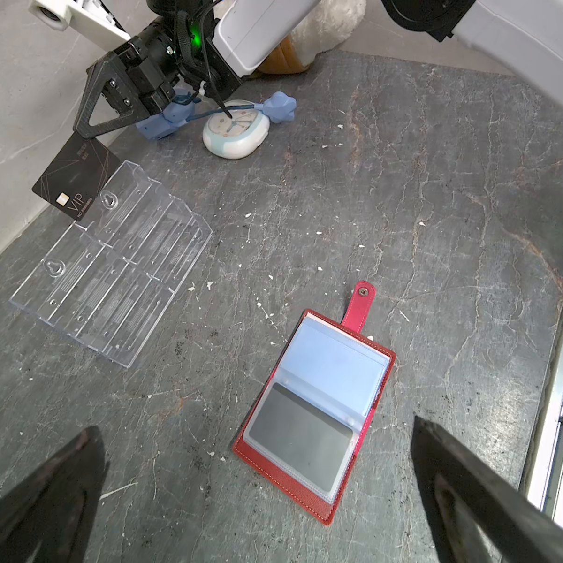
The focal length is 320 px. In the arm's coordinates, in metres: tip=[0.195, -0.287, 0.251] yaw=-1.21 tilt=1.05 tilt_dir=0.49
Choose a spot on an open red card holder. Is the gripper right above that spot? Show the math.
Open red card holder: at (318, 390)
Going straight down, the gripper lands at: (313, 470)
Gap right in the picture ≈ 0.013 m
Gap up in the picture ≈ 0.065 m
Picture right, in the arm's axes = (cos(yaw), sin(yaw)) = (cos(-1.21), sin(-1.21)) = (0.353, -0.936)
Picture up, in the arm's axes = (-sin(yaw), cos(yaw)) = (0.936, 0.353)
Move = gap right × picture right + gap up × picture up = 0.013 × (0.353, -0.936) + 0.065 × (0.936, 0.353) = (0.065, 0.011) m
New position = tip + move = (0.195, -0.287) + (0.065, 0.011) = (0.260, -0.276) m
Distance to move = √(0.065² + 0.011²) = 0.066 m
Lined up (within 0.02 m)? 0.066 ≥ 0.02, so no
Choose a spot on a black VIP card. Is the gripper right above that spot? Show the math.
Black VIP card: at (76, 183)
Going straight down, the gripper lands at: (313, 470)
Gap right in the picture ≈ -0.225 m
Gap up in the picture ≈ 0.255 m
Picture right, in the arm's axes = (cos(yaw), sin(yaw)) = (cos(-1.21), sin(-1.21)) = (0.353, -0.936)
Picture up, in the arm's axes = (-sin(yaw), cos(yaw)) = (0.936, 0.353)
Move = gap right × picture right + gap up × picture up = -0.225 × (0.353, -0.936) + 0.255 × (0.936, 0.353) = (0.159, 0.301) m
New position = tip + move = (0.195, -0.287) + (0.159, 0.301) = (0.354, 0.014) m
Distance to move = √(0.159² + 0.301²) = 0.340 m
Lined up (within 0.02 m)? 0.340 ≥ 0.02, so no
